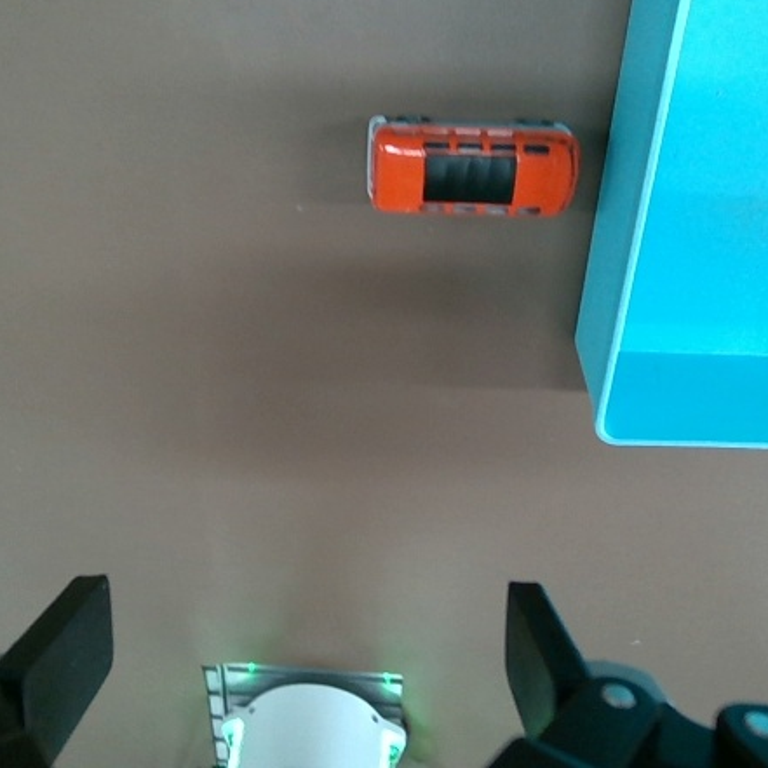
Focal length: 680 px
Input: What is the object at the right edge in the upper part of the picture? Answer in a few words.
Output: A light blue open container
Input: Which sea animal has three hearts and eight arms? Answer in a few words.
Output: An octopus
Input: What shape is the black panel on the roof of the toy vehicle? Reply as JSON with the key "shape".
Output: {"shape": "rectangle"}
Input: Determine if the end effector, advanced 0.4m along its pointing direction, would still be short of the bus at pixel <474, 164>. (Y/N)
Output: N
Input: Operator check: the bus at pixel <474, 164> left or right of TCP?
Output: right
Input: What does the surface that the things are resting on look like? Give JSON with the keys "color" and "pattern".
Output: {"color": "greyish brown", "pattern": "plain"}
